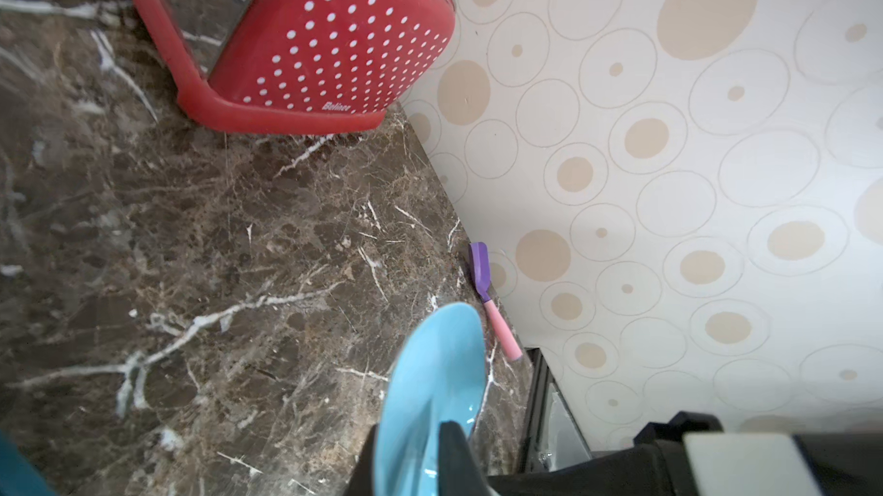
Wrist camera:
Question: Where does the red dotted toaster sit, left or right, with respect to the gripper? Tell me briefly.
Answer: Left.

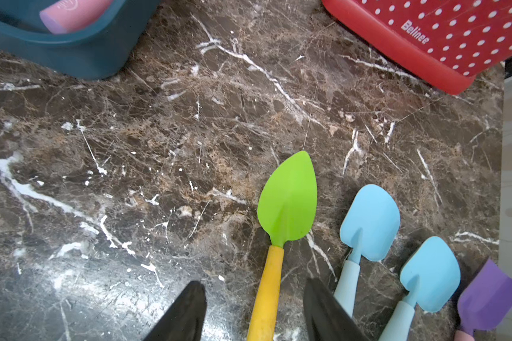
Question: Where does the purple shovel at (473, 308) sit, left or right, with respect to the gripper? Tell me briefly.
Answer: Right.

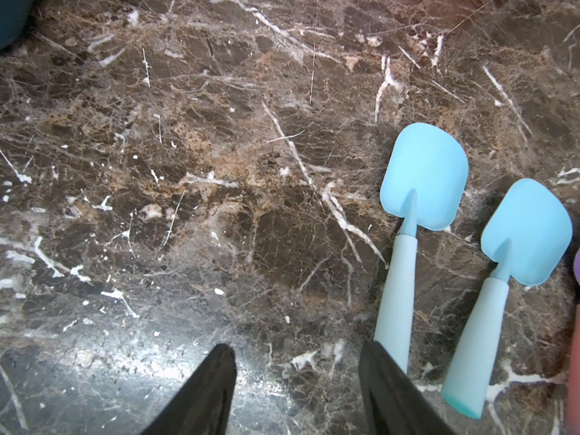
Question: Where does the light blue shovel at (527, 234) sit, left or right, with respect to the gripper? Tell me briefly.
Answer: Right.

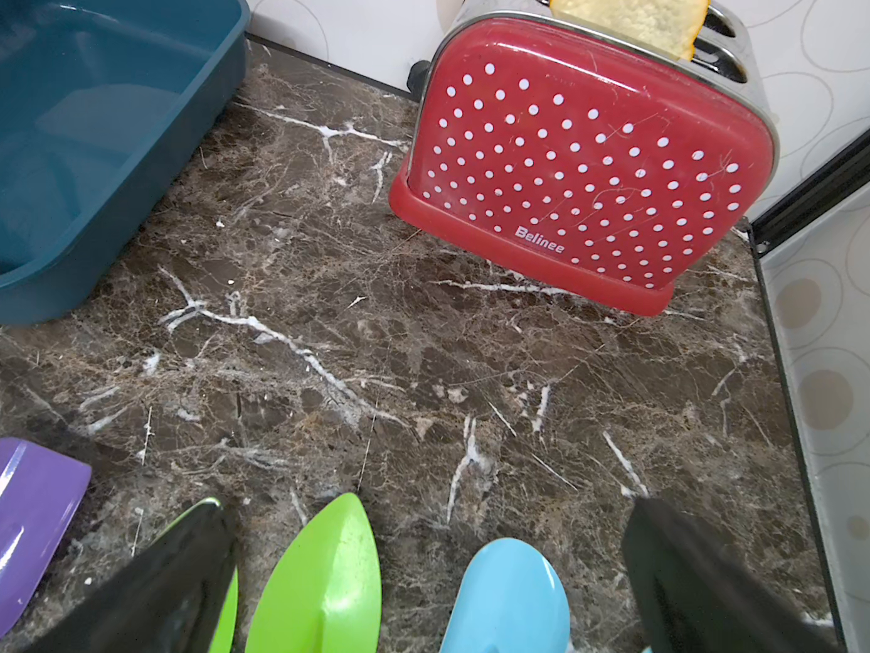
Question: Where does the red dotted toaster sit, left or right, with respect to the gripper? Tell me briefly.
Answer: Right.

